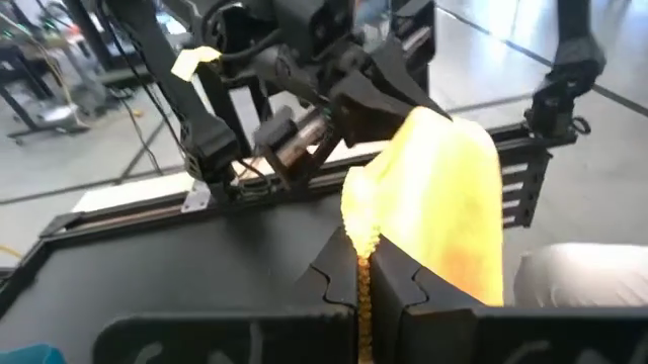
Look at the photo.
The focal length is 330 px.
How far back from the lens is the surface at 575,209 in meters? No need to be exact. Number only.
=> 1.4
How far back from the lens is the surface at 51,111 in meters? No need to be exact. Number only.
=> 4.1
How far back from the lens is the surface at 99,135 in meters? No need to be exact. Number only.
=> 3.6
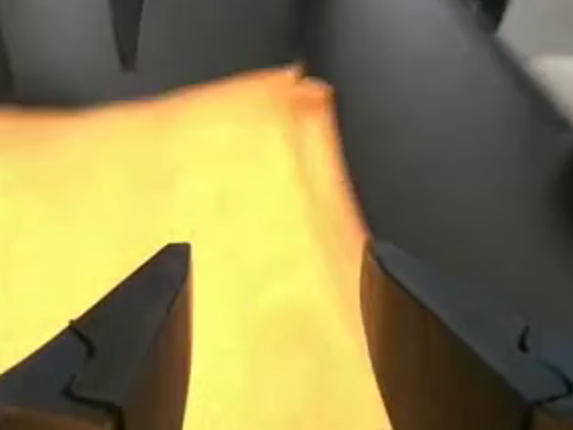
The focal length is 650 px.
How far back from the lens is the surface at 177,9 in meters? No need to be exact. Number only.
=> 0.4
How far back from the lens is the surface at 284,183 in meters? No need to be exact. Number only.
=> 0.3
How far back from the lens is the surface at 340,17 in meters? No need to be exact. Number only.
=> 0.4
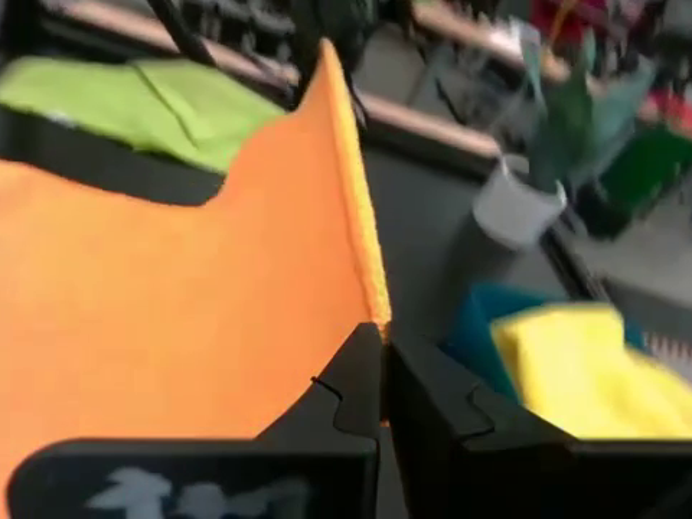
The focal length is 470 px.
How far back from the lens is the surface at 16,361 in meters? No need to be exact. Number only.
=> 0.3
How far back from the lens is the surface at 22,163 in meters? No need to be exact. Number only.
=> 0.4
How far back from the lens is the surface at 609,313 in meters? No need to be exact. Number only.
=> 0.4
